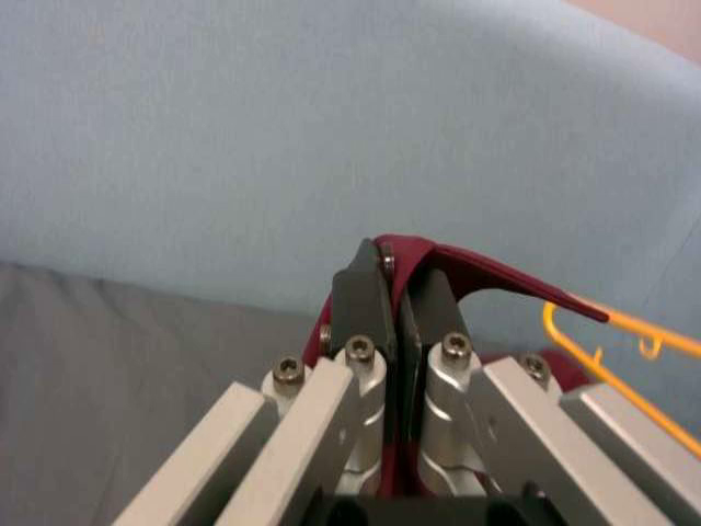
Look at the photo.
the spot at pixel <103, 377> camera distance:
14 in
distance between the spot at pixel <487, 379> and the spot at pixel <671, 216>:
26 in
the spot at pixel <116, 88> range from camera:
15 in
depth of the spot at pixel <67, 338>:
14 in
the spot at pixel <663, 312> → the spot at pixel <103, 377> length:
30 in
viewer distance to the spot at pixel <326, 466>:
3 in
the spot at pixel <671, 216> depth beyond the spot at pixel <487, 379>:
18 in
